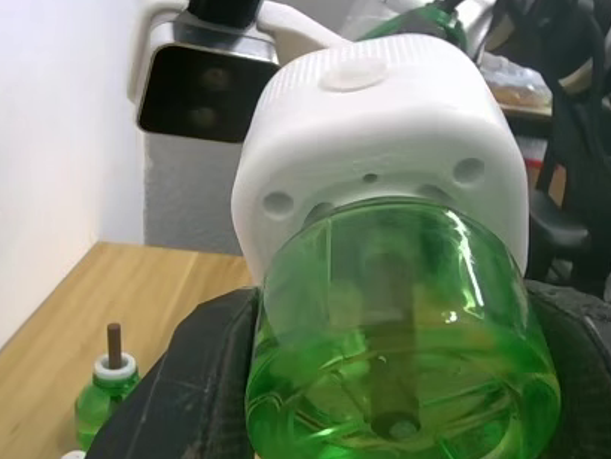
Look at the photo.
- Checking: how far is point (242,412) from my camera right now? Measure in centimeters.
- About 7.5 centimeters from the camera.
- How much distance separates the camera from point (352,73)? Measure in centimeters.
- I'd estimate 10.0 centimeters.
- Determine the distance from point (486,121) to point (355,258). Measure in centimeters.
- Around 3.2 centimeters.
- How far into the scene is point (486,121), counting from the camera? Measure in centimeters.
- 9.0 centimeters, roughly.
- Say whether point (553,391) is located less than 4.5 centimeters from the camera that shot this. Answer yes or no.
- no
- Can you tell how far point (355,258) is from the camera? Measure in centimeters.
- The camera is 7.9 centimeters from point (355,258).
